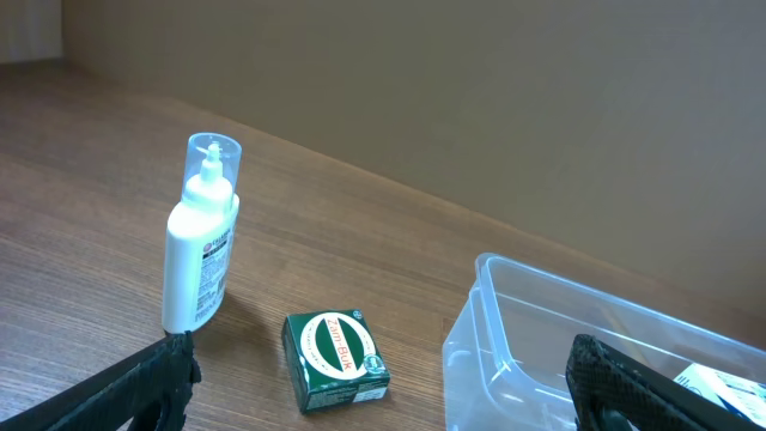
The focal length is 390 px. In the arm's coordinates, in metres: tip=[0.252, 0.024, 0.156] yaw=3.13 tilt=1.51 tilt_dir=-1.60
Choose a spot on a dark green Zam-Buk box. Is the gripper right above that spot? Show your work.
Dark green Zam-Buk box: pixel (339, 371)
Spot straight below the gripper: below the image
Error right in the image ≈ 0.021 m
Error up in the image ≈ 0.107 m
Image right, in the arm's axes = (cos(yaw), sin(yaw)) = (cos(3.13), sin(3.13)) = (-1.000, 0.012)
Image up, in the arm's axes = (-sin(yaw), cos(yaw)) = (-0.012, -1.000)
Move = error right × image right + error up × image up = 0.021 × (-1.000, 0.012) + 0.107 × (-0.012, -1.000) = (-0.022, -0.107) m
New position = tip + move = (0.252, 0.024) + (-0.022, -0.107) = (0.230, -0.083) m
Length of the move = √((-0.022)² + (-0.107)²) = 0.109 m
Lined up (within 0.02 m)? 0.109 ≥ 0.02, so no
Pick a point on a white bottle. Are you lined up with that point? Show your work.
White bottle: pixel (204, 216)
Spot straight below the gripper: below the image
Error right in the image ≈ -0.088 m
Error up in the image ≈ 0.133 m
Image right, in the arm's axes = (cos(yaw), sin(yaw)) = (cos(3.13), sin(3.13)) = (-1.000, 0.012)
Image up, in the arm's axes = (-sin(yaw), cos(yaw)) = (-0.012, -1.000)
Move = error right × image right + error up × image up = -0.088 × (-1.000, 0.012) + 0.133 × (-0.012, -1.000) = (0.086, -0.134) m
New position = tip + move = (0.252, 0.024) + (0.086, -0.134) = (0.338, -0.110) m
Length of the move = √(0.086² + (-0.134)²) = 0.159 m
Lined up (within 0.02 m)? 0.159 ≥ 0.02, so no
